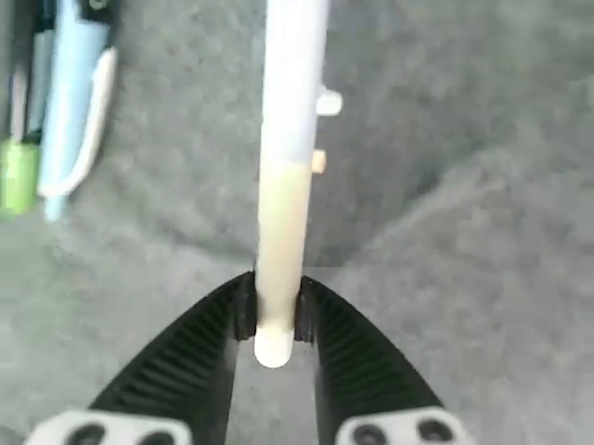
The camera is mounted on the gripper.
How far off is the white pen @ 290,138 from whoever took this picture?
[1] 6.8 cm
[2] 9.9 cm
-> 2
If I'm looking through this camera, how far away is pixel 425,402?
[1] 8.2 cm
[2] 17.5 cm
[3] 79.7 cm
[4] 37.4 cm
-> 1
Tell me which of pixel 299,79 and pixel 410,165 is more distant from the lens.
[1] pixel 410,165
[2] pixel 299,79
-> 1
